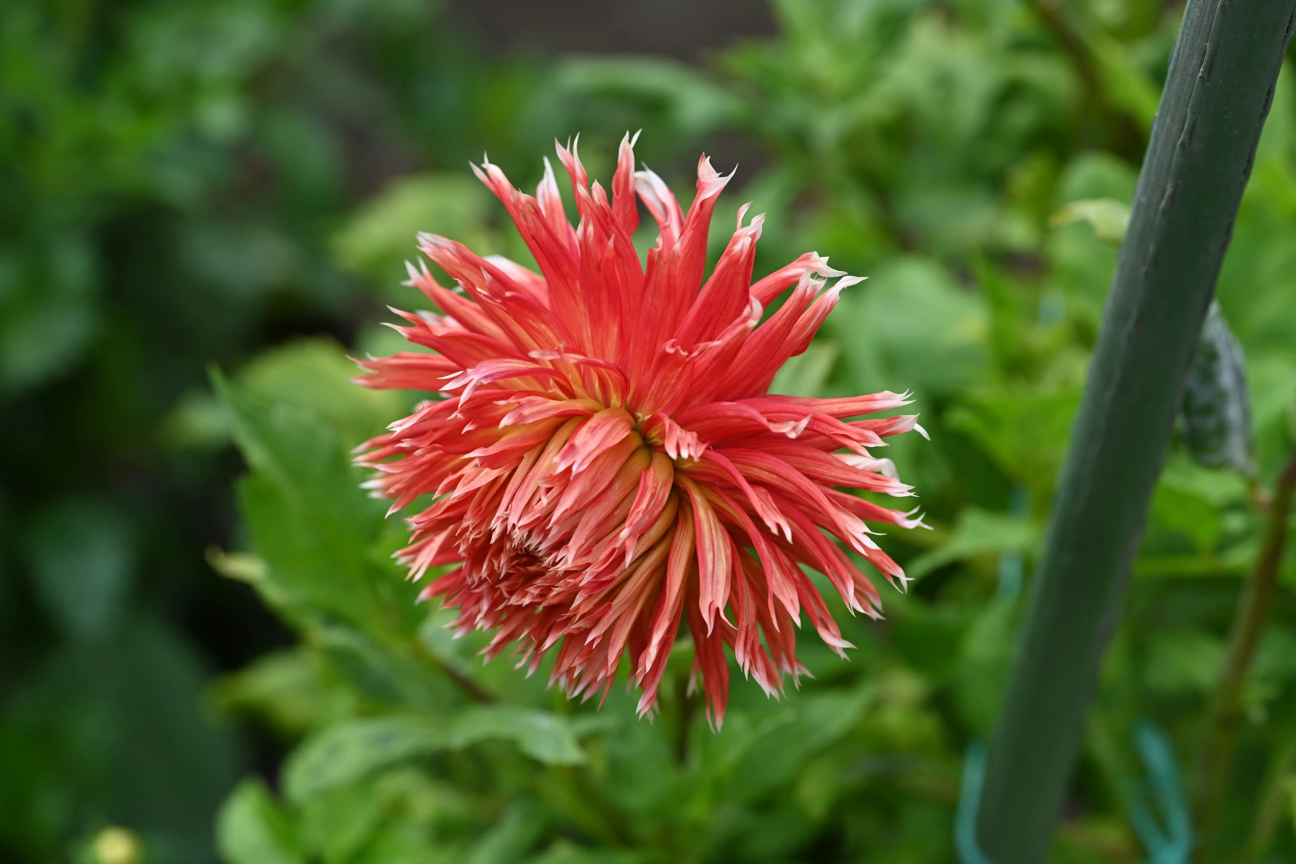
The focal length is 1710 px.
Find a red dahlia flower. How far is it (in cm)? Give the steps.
Position in the image: (628, 442)
Edge pixels: (432, 235), (800, 670)
Size in pixels = sqrt((800 - 432)**2 + (670 - 235)**2) = 570 px
True size ~ 13.0 cm
Distance = focal length * true size / size in pixels = 1710 * 13.0 / 570 = 39.0 cm
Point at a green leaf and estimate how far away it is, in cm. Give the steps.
Position in the image: (421, 740)
Edge pixels: (287, 766), (569, 727)
Size in pixels = sqrt((569 - 287)**2 + (766 - 727)**2) = 285 px
True size ~ 8.1 cm
Distance = focal length * true size / size in pixels = 1710 * 8.1 / 285 = 48.6 cm
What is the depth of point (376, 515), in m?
0.491
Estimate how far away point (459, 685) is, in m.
0.492
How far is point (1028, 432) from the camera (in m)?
0.519
